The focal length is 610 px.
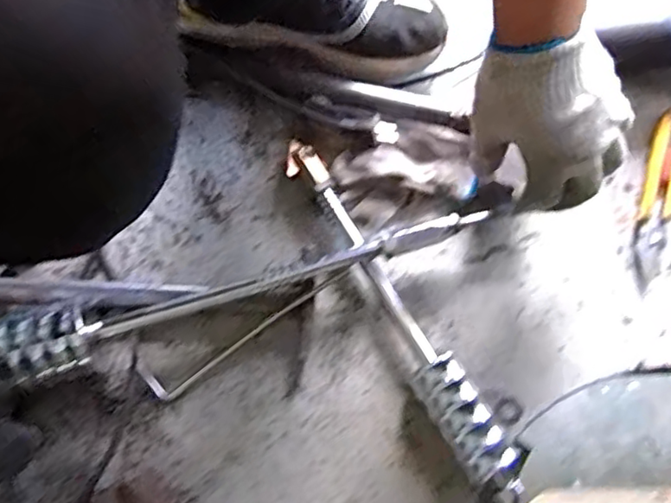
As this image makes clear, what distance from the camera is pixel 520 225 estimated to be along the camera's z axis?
57.5 cm

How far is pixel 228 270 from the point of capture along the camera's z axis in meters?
0.556

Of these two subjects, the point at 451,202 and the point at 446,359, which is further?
the point at 451,202

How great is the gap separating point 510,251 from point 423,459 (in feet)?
0.669

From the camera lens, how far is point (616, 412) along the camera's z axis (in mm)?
1071

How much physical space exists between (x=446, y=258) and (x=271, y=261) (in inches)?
6.35

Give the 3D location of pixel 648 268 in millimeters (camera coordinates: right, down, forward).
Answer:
(287, 15, 565)

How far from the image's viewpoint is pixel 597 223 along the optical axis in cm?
57.9

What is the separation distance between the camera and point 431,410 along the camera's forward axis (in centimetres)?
50.5

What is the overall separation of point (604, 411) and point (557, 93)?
0.821 metres

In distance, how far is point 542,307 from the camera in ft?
1.831

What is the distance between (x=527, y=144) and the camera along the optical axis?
445 millimetres

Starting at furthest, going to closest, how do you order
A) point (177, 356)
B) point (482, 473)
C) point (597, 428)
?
point (597, 428) > point (177, 356) > point (482, 473)

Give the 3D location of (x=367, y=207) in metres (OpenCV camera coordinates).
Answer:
(0.029, -0.040, 0.566)

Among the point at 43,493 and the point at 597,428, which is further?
the point at 597,428

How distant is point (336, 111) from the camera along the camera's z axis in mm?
582

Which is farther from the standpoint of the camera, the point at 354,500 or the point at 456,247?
the point at 456,247

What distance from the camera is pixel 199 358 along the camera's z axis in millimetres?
542

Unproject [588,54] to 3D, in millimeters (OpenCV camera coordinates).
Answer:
(173, -135, 421)

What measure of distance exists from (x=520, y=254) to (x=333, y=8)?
28.2 cm

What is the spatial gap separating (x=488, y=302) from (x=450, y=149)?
0.146 metres

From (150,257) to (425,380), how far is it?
0.271m

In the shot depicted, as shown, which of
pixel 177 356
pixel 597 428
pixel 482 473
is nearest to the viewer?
pixel 482 473
